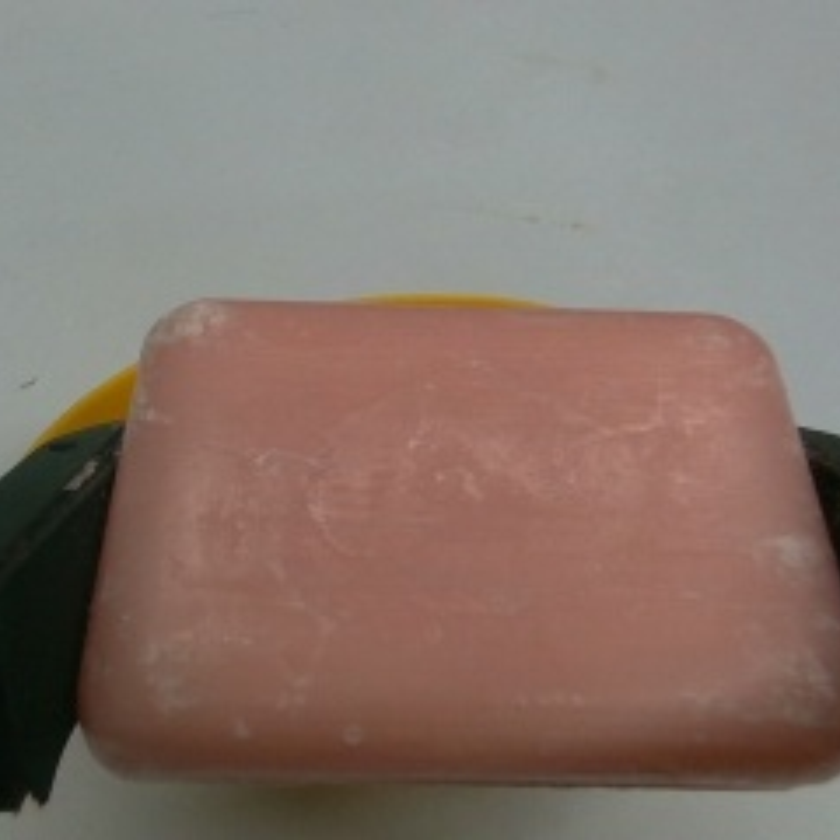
object width the pink soap bar at (470, 568): 4.8 cm
